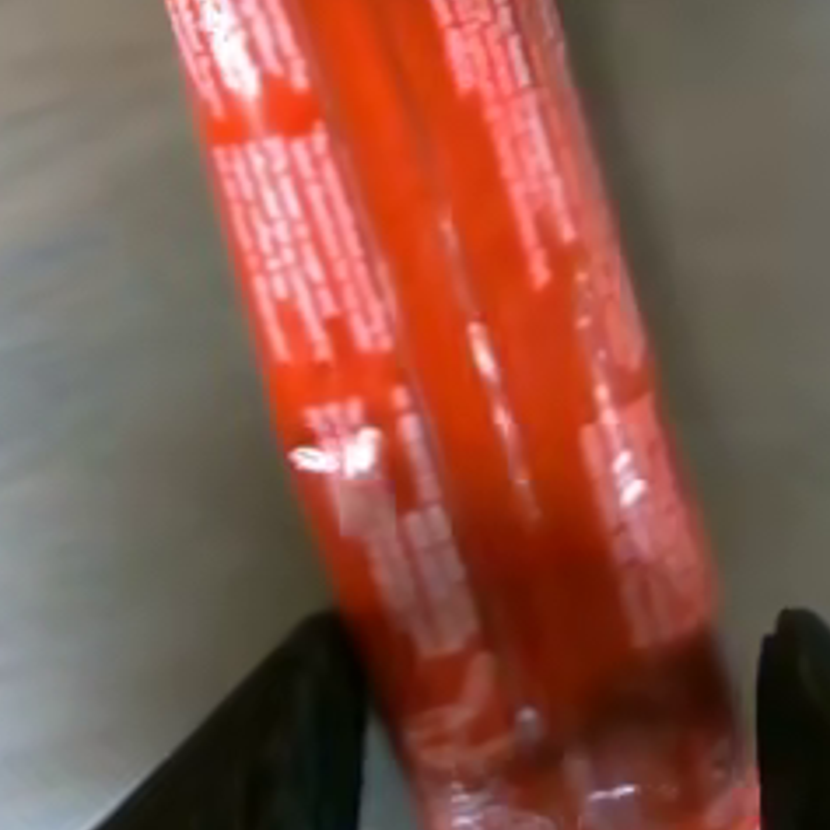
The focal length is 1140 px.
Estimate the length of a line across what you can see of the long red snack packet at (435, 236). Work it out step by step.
Actual span ≈ 2.8 cm
Opposite edges: (249, 310), (598, 172)
Span in the image = √((598 − 249)² + (310 − 172)²) = 375 px
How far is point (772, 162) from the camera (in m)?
0.101
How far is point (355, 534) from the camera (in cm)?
8.5
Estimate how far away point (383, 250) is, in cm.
8.1
